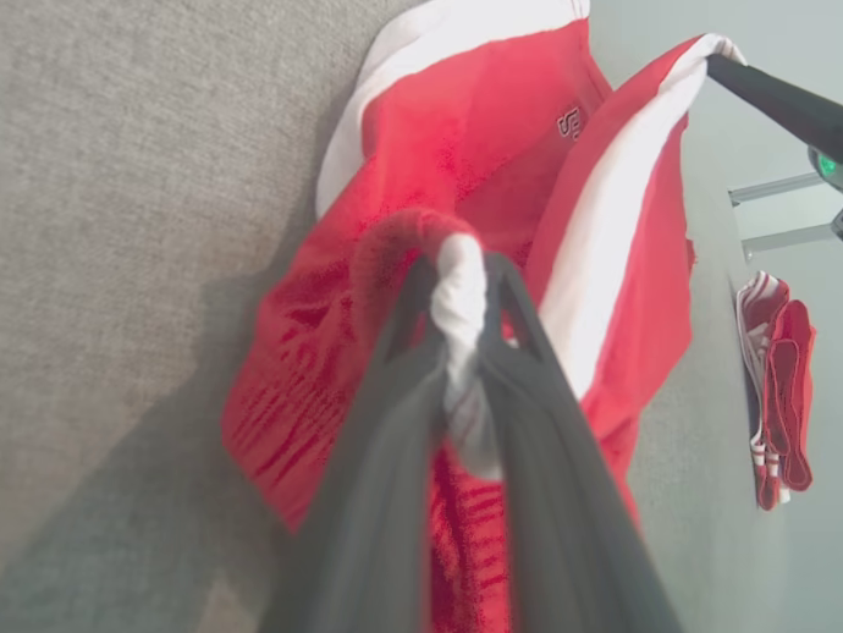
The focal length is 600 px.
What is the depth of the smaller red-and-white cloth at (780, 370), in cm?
47.1
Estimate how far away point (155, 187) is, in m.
0.118
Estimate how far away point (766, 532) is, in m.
0.465
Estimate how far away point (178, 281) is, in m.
0.117
